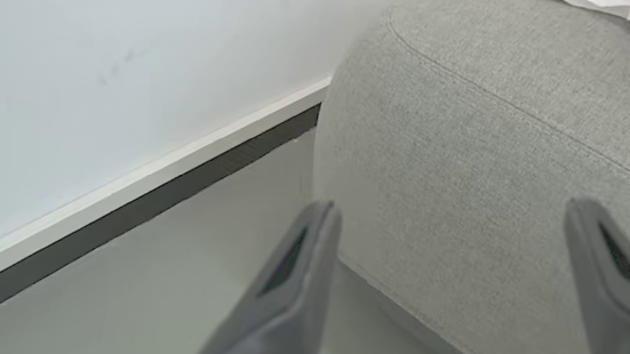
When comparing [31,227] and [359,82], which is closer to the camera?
[359,82]

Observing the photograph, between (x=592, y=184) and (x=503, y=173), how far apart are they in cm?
5.8

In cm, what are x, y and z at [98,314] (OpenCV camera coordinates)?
(-20.9, 13.7, 60.6)

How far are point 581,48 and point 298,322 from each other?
34.8 cm

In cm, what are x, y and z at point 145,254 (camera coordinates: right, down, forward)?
(-18.0, 8.5, 66.2)

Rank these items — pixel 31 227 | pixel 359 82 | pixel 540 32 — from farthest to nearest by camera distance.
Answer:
pixel 31 227, pixel 359 82, pixel 540 32

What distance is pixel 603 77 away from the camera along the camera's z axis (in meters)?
0.341

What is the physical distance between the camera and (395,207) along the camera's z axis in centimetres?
42.8

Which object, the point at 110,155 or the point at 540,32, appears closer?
the point at 540,32

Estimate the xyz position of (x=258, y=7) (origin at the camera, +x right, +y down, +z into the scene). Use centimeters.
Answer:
(-5.9, -18.8, 63.9)

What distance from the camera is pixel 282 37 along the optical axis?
691 mm

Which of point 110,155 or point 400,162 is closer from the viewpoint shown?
point 400,162

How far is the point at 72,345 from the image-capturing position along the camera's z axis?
1.903ft

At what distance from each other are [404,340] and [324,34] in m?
0.404

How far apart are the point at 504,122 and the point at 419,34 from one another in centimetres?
9.7

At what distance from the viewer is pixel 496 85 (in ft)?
1.177

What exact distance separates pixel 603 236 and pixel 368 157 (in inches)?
13.62

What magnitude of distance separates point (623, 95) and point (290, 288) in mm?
324

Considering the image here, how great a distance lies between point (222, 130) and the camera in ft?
2.325

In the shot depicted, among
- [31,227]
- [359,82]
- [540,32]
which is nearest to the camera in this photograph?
[540,32]

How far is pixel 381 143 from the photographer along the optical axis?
417mm

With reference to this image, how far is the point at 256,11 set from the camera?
64.1cm

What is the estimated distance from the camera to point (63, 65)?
1.721ft
